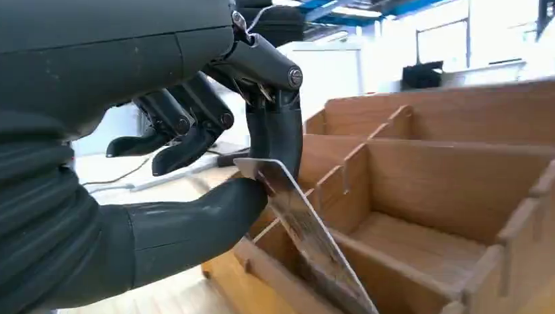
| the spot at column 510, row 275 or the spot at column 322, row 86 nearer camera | the spot at column 510, row 275 |
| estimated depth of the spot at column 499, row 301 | 9.8 cm |
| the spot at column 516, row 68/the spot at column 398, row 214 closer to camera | the spot at column 398, row 214 |
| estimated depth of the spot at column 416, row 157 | 16.6 cm |
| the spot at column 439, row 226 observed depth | 16.7 cm |
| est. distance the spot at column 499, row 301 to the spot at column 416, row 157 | 8.4 cm |
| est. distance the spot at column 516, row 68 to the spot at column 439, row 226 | 313.4 cm |
